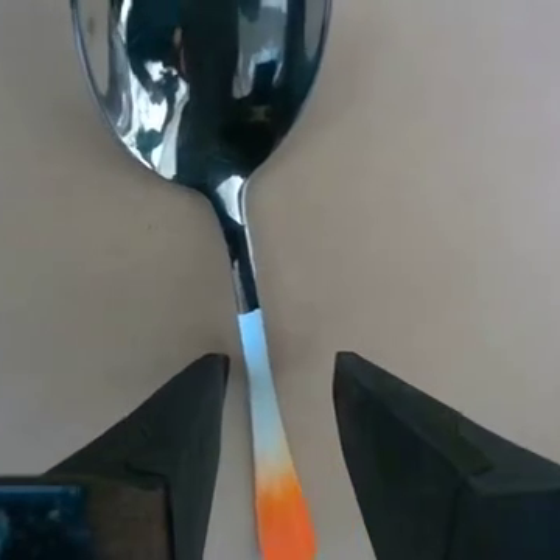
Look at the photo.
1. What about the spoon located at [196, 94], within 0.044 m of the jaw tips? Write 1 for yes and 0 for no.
0
